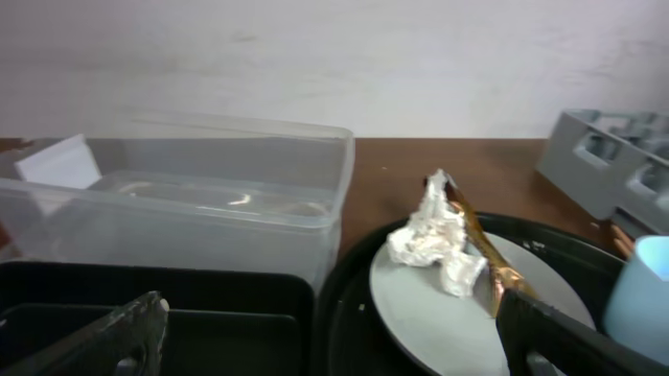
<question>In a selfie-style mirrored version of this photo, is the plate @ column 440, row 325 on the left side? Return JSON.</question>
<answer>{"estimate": "yes"}</answer>
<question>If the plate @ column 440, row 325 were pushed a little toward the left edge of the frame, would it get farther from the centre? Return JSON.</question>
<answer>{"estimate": "no"}</answer>
